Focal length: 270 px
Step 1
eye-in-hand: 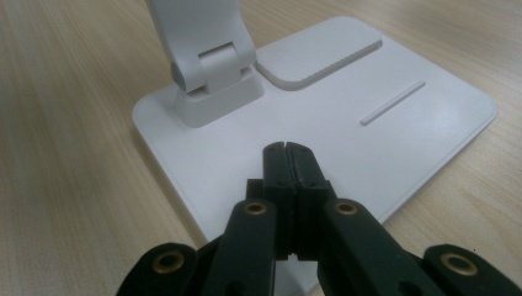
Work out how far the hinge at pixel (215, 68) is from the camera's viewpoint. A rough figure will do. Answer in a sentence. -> Judging by eye, the hinge at pixel (215, 68) is 12 cm from the camera.
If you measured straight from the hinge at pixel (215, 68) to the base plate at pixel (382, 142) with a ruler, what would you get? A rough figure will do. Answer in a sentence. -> The distance of the hinge at pixel (215, 68) from the base plate at pixel (382, 142) is about 9 cm.
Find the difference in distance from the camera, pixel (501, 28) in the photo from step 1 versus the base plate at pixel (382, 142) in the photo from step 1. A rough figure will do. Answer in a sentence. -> The distance from the camera to pixel (501, 28) in the photo from step 1 exceeds that to the base plate at pixel (382, 142) in the photo from step 1 by 10 cm.
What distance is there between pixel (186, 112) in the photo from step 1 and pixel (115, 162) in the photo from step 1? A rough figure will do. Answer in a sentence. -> As the crow flies, pixel (186, 112) in the photo from step 1 to pixel (115, 162) in the photo from step 1 is 5 cm.
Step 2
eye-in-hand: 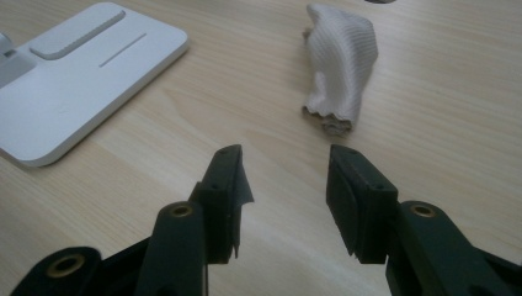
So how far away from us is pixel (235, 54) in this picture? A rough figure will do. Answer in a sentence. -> From where the picture was taken, pixel (235, 54) is about 26 cm away.
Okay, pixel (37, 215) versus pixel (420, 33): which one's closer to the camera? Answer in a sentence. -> Of pixel (37, 215) and pixel (420, 33), the lower depth value goes to pixel (37, 215).
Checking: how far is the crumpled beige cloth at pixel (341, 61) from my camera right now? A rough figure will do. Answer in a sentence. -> From where the picture was taken, the crumpled beige cloth at pixel (341, 61) is about 19 cm away.
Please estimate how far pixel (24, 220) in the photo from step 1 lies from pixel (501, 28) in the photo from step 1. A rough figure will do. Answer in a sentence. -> Taking depth into account, pixel (24, 220) in the photo from step 1 and pixel (501, 28) in the photo from step 1 are 35 cm apart.
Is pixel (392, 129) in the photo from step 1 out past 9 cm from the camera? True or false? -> true
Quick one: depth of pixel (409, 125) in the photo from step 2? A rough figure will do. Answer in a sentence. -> The depth of pixel (409, 125) in the photo from step 2 is 20 cm.
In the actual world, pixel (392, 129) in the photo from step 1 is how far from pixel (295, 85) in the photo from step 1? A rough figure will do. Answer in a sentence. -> A straight line from pixel (392, 129) in the photo from step 1 to pixel (295, 85) in the photo from step 1 would be 5 cm long.
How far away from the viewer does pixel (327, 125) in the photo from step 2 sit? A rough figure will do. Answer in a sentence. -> Along the camera's viewing axis, pixel (327, 125) in the photo from step 2 is 20 cm out.
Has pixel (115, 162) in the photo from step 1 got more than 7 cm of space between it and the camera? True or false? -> true
